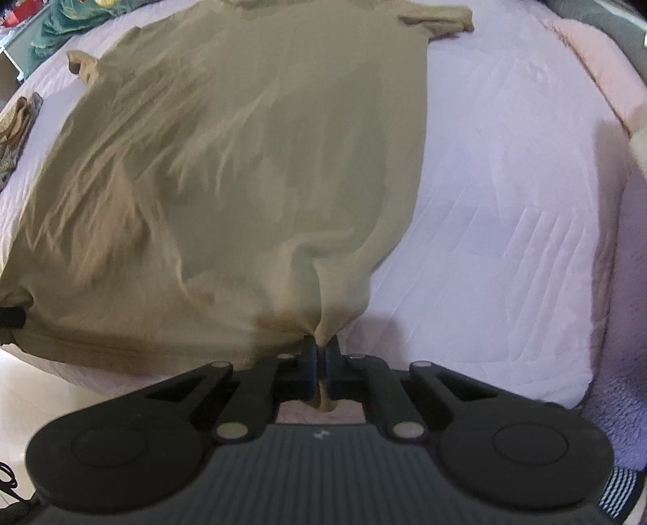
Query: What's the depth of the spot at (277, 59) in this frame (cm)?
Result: Approximately 21.9 centimetres
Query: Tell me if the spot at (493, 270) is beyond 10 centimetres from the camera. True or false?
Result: True
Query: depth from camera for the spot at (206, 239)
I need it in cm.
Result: Approximately 16.6 centimetres
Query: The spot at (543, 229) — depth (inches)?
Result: Approximately 7.3 inches
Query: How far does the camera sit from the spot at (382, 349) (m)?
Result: Approximately 0.166 metres
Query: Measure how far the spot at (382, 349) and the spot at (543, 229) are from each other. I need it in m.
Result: Approximately 0.159 metres
